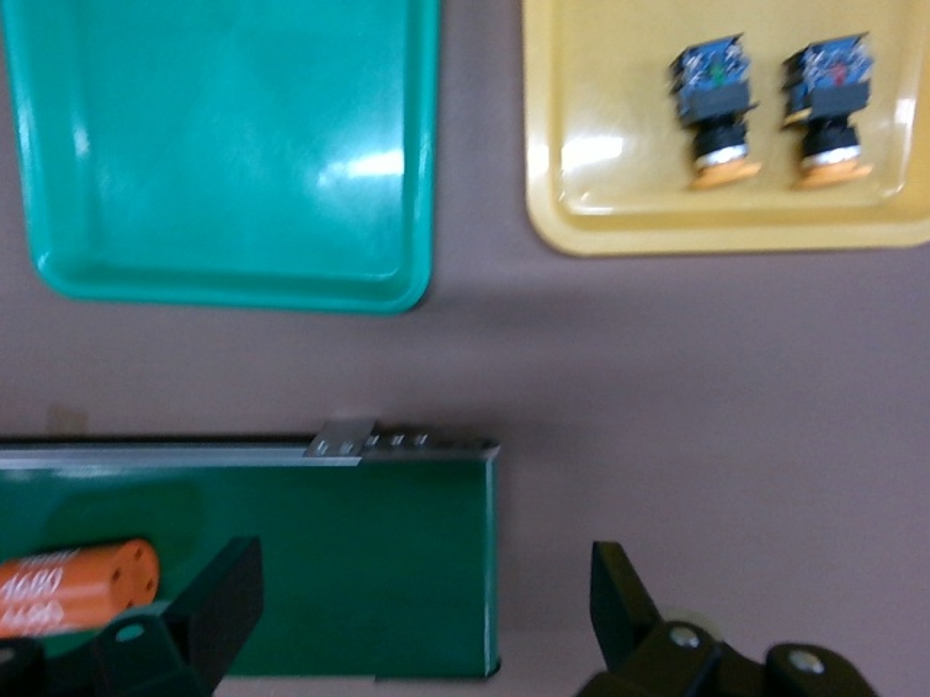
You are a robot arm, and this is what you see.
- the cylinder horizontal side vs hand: left
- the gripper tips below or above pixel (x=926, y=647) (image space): above
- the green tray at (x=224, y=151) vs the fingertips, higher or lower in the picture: higher
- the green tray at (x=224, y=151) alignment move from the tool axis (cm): left by 14; up by 16
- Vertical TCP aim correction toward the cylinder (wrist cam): down
